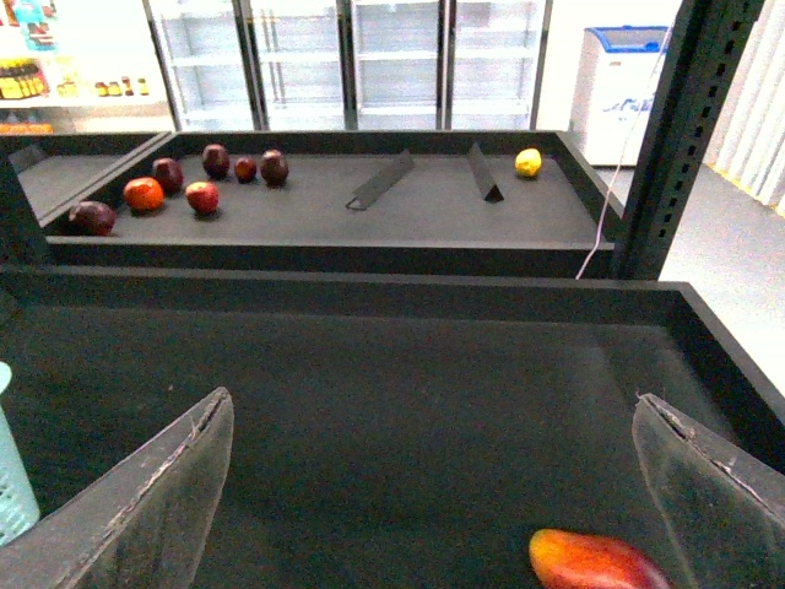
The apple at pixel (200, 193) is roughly 0.071 m across.
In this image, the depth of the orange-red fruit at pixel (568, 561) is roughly 0.438 m.
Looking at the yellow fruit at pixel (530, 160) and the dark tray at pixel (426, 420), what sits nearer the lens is the dark tray.
